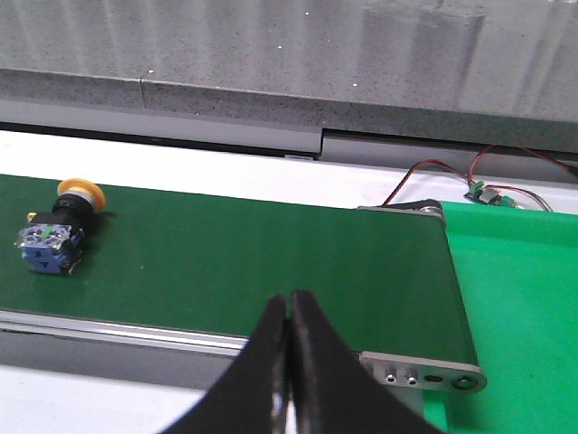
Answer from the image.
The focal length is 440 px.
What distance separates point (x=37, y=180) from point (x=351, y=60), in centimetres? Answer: I get 42.6 centimetres.
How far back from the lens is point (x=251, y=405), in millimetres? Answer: Approximately 66 millimetres.
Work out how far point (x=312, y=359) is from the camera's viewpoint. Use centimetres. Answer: 8.1 centimetres or so.
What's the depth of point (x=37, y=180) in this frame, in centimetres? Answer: Roughly 42.2 centimetres.
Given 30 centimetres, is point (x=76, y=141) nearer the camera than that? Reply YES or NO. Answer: NO.
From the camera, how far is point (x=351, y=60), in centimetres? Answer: Estimated at 62.8 centimetres.
